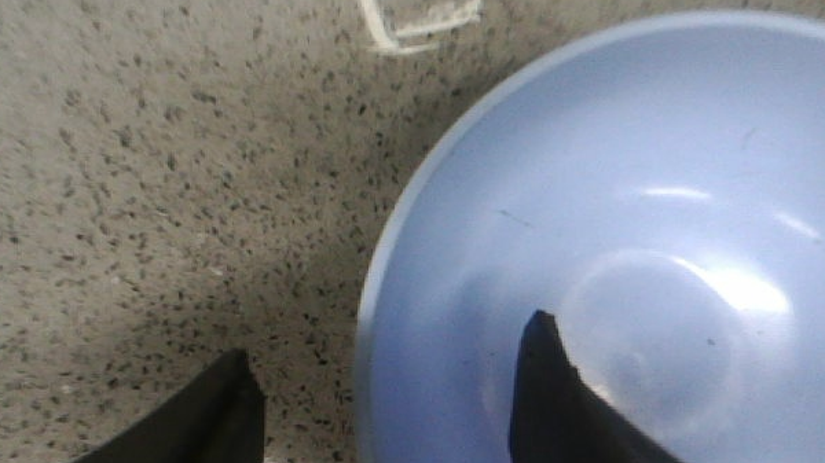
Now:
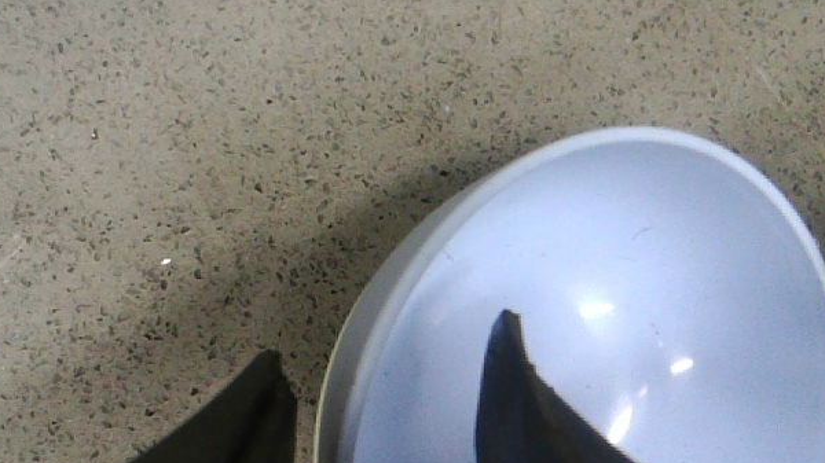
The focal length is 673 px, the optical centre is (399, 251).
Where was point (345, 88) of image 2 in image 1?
out of view
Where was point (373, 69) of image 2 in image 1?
out of view
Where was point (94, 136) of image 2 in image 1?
out of view
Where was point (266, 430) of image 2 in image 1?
on the gripper
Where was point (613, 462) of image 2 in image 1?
on the gripper
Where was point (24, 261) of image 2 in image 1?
out of view
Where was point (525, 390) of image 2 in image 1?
on the gripper
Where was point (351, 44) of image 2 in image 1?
out of view
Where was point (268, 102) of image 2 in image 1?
out of view
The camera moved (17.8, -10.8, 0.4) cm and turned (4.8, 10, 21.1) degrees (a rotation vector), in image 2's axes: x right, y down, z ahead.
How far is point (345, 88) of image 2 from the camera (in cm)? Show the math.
In image 1: out of view, so can't triangulate
Depth ~ 22.4 cm
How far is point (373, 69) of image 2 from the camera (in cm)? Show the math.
In image 1: out of view, so can't triangulate
Depth ~ 22.7 cm
